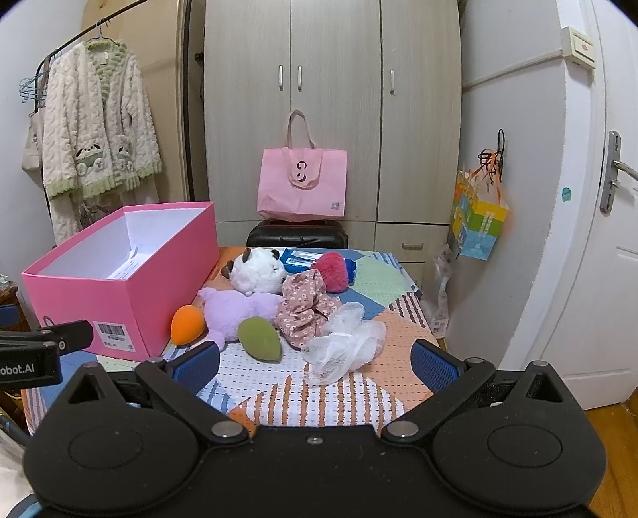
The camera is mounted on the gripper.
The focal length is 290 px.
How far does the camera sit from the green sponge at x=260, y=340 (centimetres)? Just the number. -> 31.0
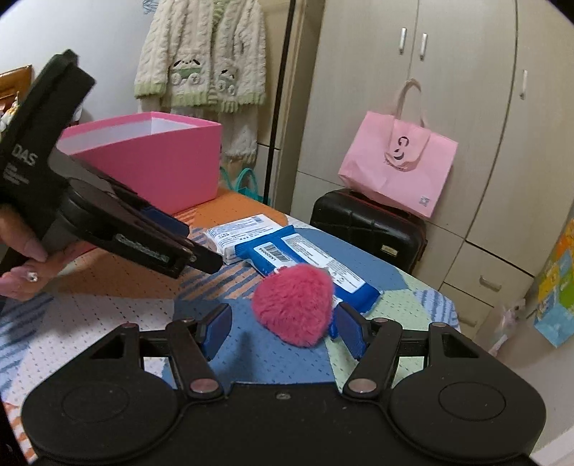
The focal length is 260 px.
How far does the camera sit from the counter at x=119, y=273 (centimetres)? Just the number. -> 22.5
